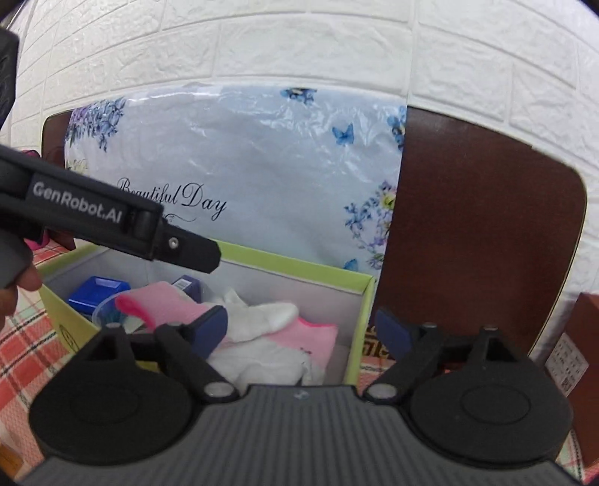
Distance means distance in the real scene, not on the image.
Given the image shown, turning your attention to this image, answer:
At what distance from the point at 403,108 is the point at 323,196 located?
0.10 metres

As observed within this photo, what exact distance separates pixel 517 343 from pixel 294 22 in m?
0.41

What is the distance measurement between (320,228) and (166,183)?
6.79 inches

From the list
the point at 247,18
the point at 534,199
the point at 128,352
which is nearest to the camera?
the point at 128,352

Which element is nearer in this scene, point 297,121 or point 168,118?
point 297,121

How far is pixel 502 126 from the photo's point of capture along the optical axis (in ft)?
0.63

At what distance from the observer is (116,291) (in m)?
0.21

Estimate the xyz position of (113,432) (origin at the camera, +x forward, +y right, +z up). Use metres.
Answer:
(0.035, -0.036, -0.037)

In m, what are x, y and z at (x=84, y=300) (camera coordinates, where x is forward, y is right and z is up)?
(0.188, -0.190, -0.052)

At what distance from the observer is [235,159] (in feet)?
0.80

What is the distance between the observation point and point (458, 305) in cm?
23.1

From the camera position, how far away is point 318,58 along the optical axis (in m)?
0.22

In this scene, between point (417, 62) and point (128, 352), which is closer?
point (128, 352)

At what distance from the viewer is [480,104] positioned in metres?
0.20

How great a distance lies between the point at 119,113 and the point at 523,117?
0.45m

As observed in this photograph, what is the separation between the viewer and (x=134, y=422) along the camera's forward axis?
0.04 metres

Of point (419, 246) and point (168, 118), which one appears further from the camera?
point (168, 118)

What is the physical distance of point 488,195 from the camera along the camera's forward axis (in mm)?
198

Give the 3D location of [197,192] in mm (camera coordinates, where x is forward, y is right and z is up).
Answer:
(265, -103, 50)

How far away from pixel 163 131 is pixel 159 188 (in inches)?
2.49

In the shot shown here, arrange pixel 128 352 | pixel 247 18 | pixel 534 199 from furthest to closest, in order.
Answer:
pixel 247 18, pixel 534 199, pixel 128 352

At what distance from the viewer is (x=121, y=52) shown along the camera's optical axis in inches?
10.38

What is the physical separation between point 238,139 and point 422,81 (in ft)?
0.59
